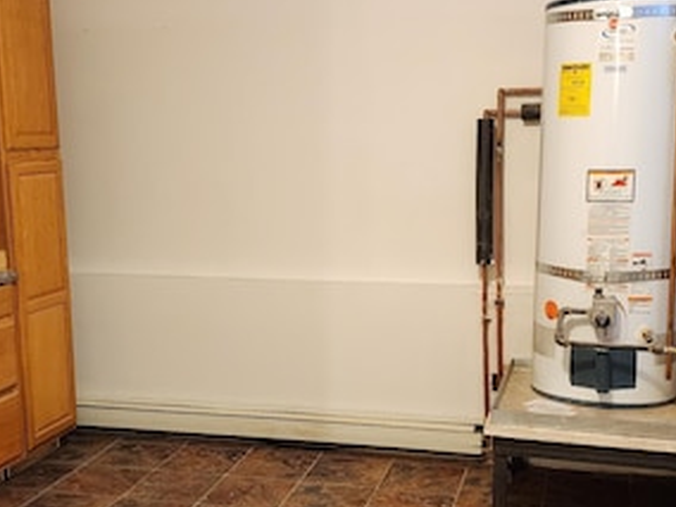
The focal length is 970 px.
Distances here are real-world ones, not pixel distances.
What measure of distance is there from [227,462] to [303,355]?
22.1 inches

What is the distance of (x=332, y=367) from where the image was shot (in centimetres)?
415

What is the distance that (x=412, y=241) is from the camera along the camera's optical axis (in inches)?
158

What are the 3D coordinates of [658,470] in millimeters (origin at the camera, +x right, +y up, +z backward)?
(984, -669, -2992)

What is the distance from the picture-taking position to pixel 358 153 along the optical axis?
403 centimetres

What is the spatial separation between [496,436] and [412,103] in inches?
58.7

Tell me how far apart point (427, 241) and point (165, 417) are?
1.44 m

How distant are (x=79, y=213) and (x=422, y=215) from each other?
157cm

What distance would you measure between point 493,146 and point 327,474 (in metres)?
1.46

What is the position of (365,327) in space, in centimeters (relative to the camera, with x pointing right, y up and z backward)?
(11, -31, -409)

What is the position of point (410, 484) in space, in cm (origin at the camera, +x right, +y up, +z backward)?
(28, -90, -376)

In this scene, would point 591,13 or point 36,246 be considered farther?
point 36,246

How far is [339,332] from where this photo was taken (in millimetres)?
4125

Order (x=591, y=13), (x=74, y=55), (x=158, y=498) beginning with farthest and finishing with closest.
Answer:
(x=74, y=55) > (x=158, y=498) > (x=591, y=13)

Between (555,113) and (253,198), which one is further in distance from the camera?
(253,198)

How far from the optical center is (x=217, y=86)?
4.15 m

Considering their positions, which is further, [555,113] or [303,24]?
[303,24]

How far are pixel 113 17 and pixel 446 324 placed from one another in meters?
1.95

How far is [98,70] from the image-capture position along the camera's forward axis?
427 cm

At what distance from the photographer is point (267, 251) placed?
4.19 metres

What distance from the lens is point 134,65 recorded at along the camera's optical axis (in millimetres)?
4226

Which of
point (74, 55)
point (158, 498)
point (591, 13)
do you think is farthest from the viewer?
point (74, 55)

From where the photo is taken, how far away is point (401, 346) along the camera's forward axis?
4.06 meters
